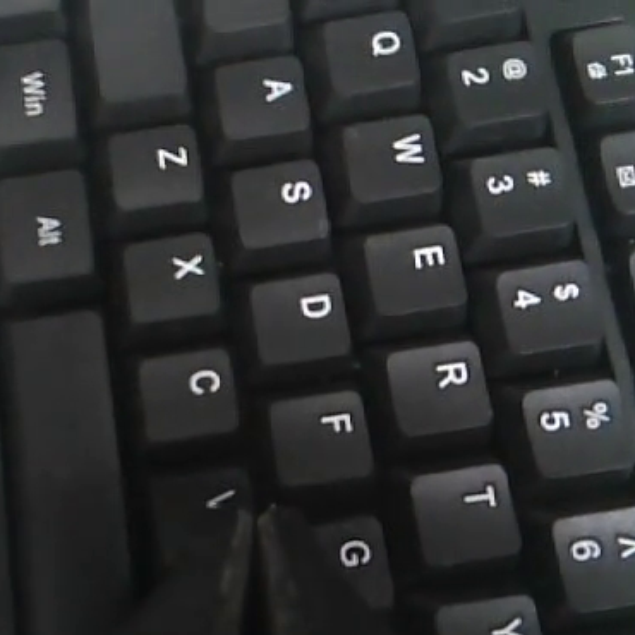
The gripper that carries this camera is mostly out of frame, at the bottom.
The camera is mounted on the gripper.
Input: Report the horizontal and vertical correction that brings the gripper in line with the keyboard at x=296, y=191. A rough figure will do.
Output: 0.01 metres to the right and 0.05 metres up.
Input: Determine if the end effector, advanced 0.078 metres along its pointing direction, would still be short of the keyboard at x=296, y=191. Answer yes or no.
Output: No.
